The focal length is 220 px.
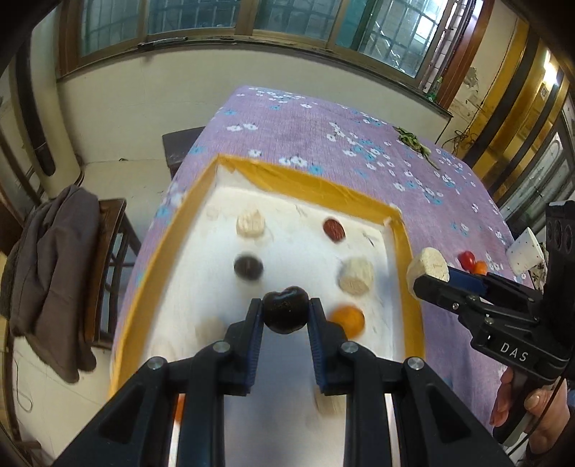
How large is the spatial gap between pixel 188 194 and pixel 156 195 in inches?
47.42

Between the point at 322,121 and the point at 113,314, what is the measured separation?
71.5 cm

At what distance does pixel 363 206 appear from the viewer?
0.249 metres

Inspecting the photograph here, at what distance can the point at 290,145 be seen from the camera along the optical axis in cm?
33.9

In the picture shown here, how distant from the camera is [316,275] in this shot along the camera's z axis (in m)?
0.211

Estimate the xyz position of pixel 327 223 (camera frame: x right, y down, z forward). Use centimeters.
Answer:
(4.7, -2.6, 23.6)

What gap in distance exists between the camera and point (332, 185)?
23.4 centimetres

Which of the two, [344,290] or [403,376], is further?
[344,290]

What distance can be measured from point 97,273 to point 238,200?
0.446 meters

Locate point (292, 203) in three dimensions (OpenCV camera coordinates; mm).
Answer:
(10, -51, 253)

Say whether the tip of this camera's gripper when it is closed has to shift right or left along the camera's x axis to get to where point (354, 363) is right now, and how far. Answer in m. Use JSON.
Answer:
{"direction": "right", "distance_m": 0.025}

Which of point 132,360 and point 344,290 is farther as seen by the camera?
point 344,290

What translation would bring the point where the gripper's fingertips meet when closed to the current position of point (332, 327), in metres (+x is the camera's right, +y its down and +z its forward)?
(0.022, 0.001, -0.038)

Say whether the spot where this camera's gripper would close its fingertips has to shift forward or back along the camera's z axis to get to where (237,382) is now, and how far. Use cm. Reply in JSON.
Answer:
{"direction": "back", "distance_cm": 6.5}

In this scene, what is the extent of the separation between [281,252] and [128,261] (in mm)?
930

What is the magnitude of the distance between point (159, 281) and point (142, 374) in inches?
4.15

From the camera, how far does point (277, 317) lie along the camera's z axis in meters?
0.111

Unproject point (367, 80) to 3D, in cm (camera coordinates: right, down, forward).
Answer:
(46.0, -91.7, 88.9)

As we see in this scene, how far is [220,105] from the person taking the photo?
102.6cm

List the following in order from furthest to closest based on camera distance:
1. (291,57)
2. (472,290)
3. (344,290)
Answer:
(291,57)
(344,290)
(472,290)

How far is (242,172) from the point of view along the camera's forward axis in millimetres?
229

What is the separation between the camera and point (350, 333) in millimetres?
164

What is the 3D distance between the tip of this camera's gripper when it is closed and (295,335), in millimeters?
59

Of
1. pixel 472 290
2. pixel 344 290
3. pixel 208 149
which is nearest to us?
pixel 472 290

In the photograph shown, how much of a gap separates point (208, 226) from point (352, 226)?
0.166 meters

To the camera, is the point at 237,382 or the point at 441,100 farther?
the point at 441,100

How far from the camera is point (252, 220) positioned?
0.213 metres
